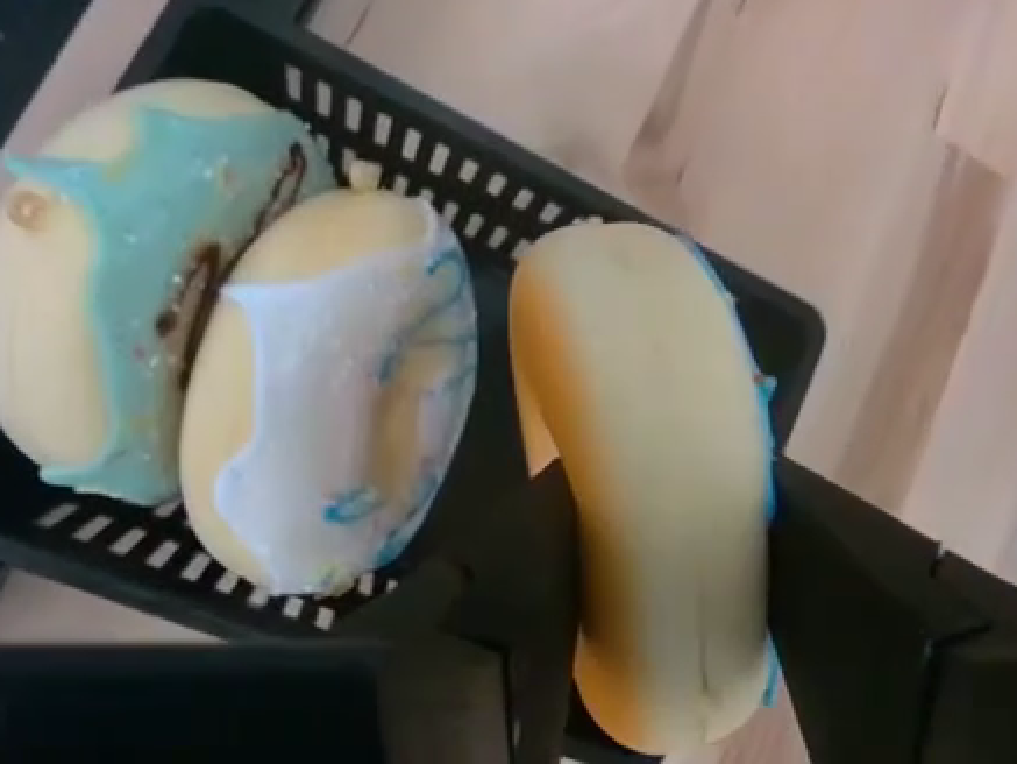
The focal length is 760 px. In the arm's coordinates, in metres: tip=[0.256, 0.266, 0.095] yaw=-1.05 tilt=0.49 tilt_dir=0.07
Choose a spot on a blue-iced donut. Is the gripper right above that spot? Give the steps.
Blue-iced donut: pixel (112, 276)
Spot straight below the gripper: (675, 484)
Error right in the picture ≈ -0.082 m
Error up in the picture ≈ 0.031 m
Picture right, in the arm's axes = (cos(yaw), sin(yaw)) = (cos(-1.05), sin(-1.05)) = (0.498, -0.867)
Picture up, in the arm's axes = (-sin(yaw), cos(yaw)) = (0.867, 0.498)
Move = error right × picture right + error up × picture up = -0.082 × (0.498, -0.867) + 0.031 × (0.867, 0.498) = (-0.014, 0.087) m
Target = tip + move = (0.256, 0.266) + (-0.014, 0.087) = (0.242, 0.353) m
Distance to move = √((-0.014)² + 0.087²) = 0.088 m
Lined up (within 0.02 m)? 0.088 ≥ 0.02, so no
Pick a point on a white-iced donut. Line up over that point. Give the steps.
White-iced donut: pixel (333, 429)
Spot straight below the gripper: (675, 484)
Error right in the picture ≈ -0.051 m
Error up in the picture ≈ 0.007 m
Picture right, in the arm's axes = (cos(yaw), sin(yaw)) = (cos(-1.05), sin(-1.05)) = (0.498, -0.867)
Picture up, in the arm's axes = (-sin(yaw), cos(yaw)) = (0.867, 0.498)
Move = error right × picture right + error up × picture up = -0.051 × (0.498, -0.867) + 0.007 × (0.867, 0.498) = (-0.019, 0.048) m
Target = tip + move = (0.256, 0.266) + (-0.019, 0.048) = (0.237, 0.314) m
Distance to move = √((-0.019)² + 0.048²) = 0.052 m
Lined up already (within 0.02 m)? 0.052 ≥ 0.02, so no
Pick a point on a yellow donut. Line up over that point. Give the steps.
Yellow donut: pixel (648, 474)
Spot straight below the gripper: (675, 484)
Error right in the picture ≈ -0.011 m
Error up in the picture ≈ 0.004 m
Picture right, in the arm's axes = (cos(yaw), sin(yaw)) = (cos(-1.05), sin(-1.05)) = (0.498, -0.867)
Picture up, in the arm's axes = (-sin(yaw), cos(yaw)) = (0.867, 0.498)
Move = error right × picture right + error up × picture up = -0.011 × (0.498, -0.867) + 0.004 × (0.867, 0.498) = (-0.002, 0.012) m
Target = tip + move = (0.256, 0.266) + (-0.002, 0.012) = (0.254, 0.278) m
Distance to move = √((-0.002)² + 0.012²) = 0.012 m
Lined up already (within 0.02 m)? 0.012 < 0.02, so yes
